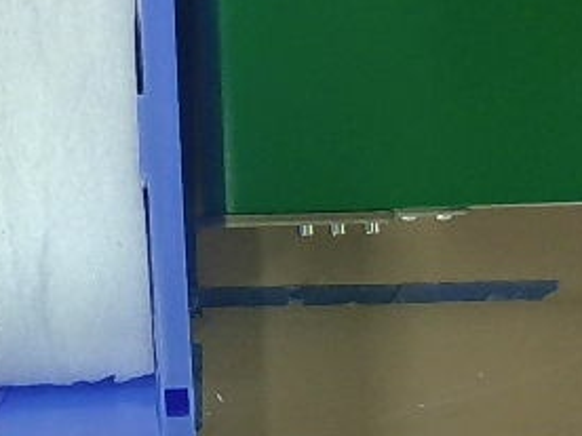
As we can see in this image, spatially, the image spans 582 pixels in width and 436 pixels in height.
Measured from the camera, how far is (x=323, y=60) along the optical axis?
419mm

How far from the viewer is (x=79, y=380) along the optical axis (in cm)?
44.2

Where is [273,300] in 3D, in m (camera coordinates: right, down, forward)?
(-0.009, 0.041, 0.489)

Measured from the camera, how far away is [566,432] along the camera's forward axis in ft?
1.685

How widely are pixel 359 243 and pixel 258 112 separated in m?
0.110

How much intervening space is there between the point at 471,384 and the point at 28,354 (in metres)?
0.222

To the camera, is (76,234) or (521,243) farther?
(521,243)

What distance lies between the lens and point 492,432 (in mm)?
508

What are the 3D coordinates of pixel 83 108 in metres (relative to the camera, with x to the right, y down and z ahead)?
(-0.095, -0.050, 0.442)

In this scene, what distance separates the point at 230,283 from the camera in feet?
1.595

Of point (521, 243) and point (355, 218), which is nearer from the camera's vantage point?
point (355, 218)

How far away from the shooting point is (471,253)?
0.504 m

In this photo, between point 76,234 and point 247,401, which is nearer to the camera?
point 76,234

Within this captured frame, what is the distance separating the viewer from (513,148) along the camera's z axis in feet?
1.416

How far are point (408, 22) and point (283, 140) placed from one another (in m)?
0.072

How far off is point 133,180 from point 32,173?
0.153ft

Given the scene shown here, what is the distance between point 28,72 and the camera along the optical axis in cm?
43.8

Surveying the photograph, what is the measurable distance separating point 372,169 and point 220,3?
0.311ft

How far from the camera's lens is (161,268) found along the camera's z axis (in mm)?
345

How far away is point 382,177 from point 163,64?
12.1 centimetres

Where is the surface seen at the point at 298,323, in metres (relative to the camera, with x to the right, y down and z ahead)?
(0.003, 0.053, 0.491)
